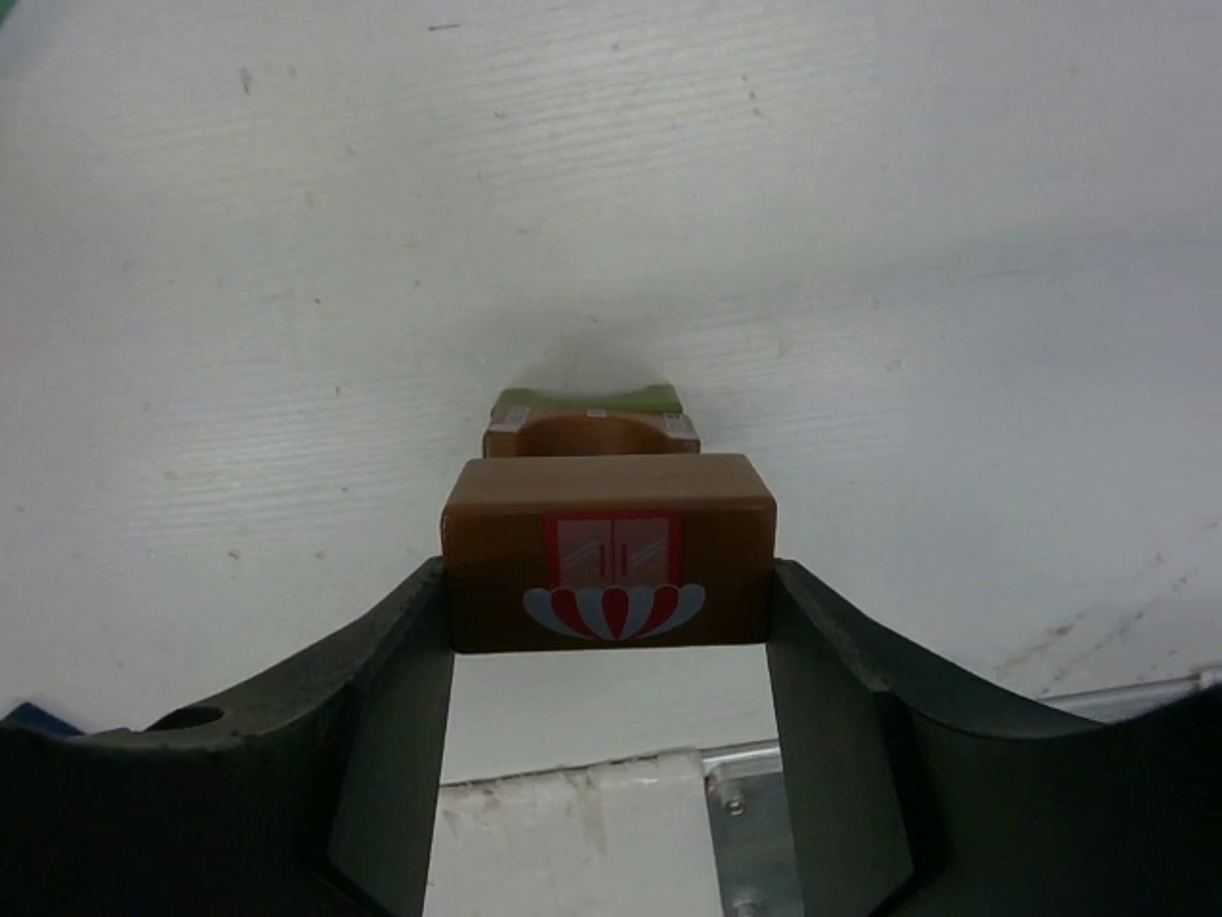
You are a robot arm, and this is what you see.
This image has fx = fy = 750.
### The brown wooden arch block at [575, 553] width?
3.7 centimeters.

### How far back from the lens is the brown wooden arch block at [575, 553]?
13.2 centimeters.

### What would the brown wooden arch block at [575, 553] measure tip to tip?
5.8 centimeters.

